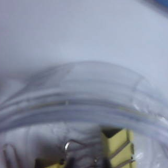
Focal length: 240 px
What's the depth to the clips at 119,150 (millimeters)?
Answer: Maybe 124 mm.
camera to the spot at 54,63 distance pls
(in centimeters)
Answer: About 12.4 cm from the camera.
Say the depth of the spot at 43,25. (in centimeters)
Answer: I'd estimate 12.0 cm.
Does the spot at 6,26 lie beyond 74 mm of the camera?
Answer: yes
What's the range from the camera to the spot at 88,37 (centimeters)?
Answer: Maybe 11.9 cm.
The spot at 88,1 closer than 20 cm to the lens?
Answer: yes
